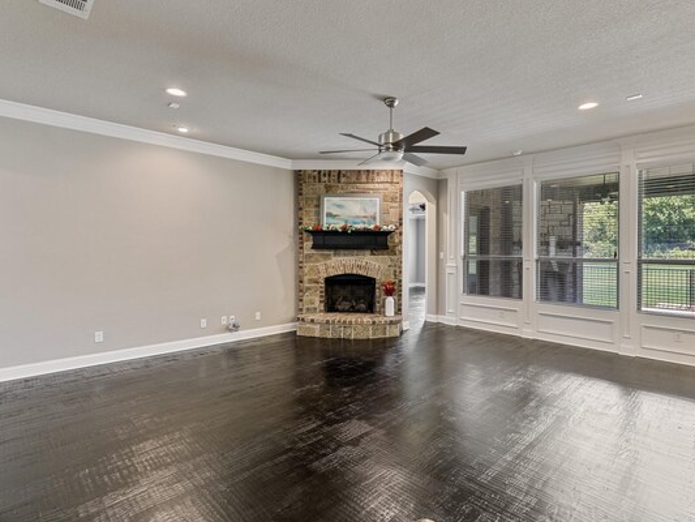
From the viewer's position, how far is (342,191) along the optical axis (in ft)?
21.6

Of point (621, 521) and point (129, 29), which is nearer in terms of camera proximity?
point (621, 521)

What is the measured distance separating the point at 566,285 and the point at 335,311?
12.6 feet

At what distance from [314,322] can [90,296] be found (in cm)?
305

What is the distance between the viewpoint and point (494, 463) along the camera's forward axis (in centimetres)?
242

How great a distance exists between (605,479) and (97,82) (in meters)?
5.10

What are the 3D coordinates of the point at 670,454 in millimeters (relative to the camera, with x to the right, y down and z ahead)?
(2255, 1348, 2485)

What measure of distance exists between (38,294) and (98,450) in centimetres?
256

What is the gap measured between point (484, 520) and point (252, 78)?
3.67 metres

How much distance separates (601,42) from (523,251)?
156 inches

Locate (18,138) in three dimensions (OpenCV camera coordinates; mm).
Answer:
(-3565, -1329, 4254)

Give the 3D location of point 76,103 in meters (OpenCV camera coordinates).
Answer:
(-2.88, -1.68, 4.13)

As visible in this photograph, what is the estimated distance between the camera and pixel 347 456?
256 cm

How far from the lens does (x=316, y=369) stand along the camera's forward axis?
4.46m

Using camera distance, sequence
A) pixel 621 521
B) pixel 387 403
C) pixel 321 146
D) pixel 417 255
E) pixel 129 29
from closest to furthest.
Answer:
pixel 621 521, pixel 129 29, pixel 387 403, pixel 321 146, pixel 417 255

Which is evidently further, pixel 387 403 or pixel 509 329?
pixel 509 329

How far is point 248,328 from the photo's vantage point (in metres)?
6.14

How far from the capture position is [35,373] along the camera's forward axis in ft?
14.3

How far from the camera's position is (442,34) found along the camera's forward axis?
2.58 m

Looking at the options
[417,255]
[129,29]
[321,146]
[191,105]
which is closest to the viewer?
[129,29]

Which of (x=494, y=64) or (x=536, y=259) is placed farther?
(x=536, y=259)

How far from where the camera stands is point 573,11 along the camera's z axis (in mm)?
2276

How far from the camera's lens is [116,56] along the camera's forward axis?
3.07m
